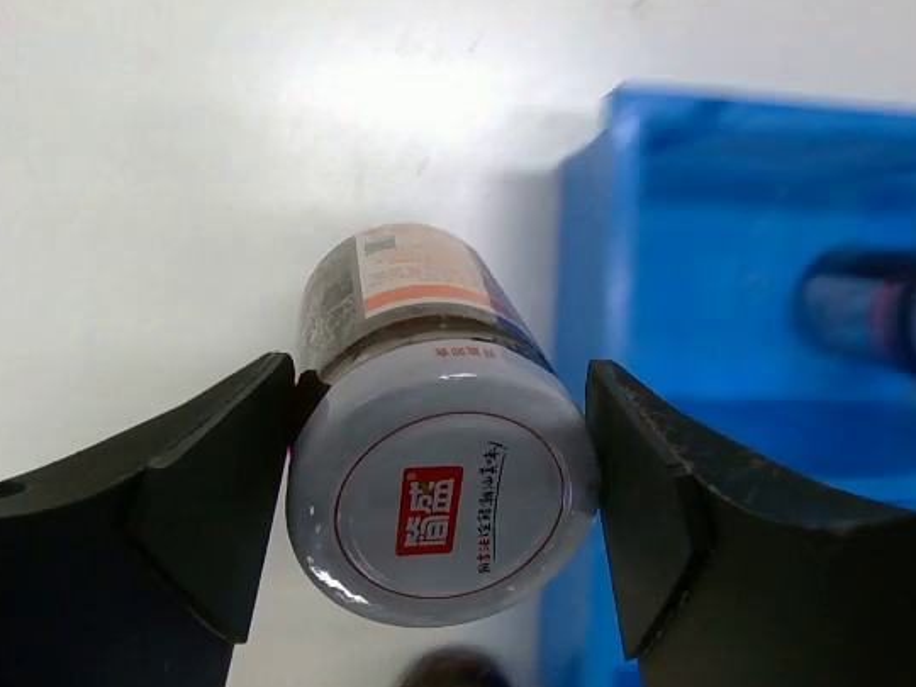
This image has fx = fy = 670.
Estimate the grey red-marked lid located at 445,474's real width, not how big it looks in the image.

Approximately 5.8 cm.

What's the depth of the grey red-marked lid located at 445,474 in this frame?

Approximately 12.1 cm.

